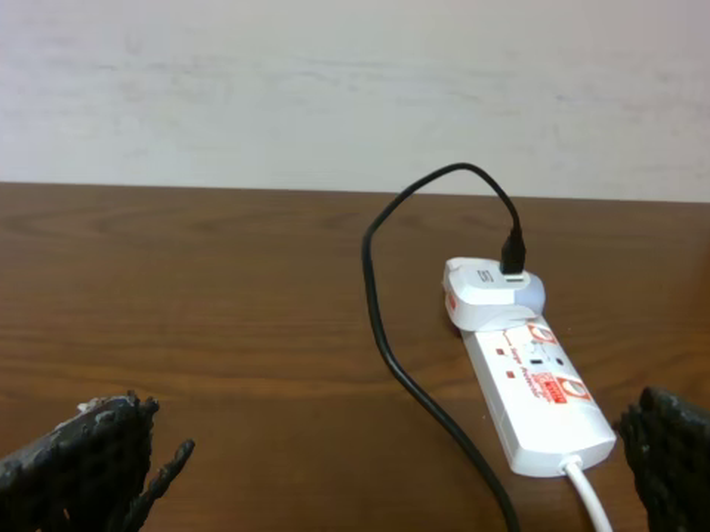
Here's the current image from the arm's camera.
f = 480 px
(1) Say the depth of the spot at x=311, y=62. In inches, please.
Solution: approximately 21.3in
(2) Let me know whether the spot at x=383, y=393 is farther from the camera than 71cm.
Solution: no
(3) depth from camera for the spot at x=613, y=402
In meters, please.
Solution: approximately 0.325m
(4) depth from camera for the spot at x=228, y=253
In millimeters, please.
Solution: approximately 480mm
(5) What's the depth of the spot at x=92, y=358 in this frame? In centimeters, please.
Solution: approximately 34.8cm
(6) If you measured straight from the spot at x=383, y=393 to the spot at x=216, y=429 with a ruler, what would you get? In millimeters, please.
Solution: approximately 109mm
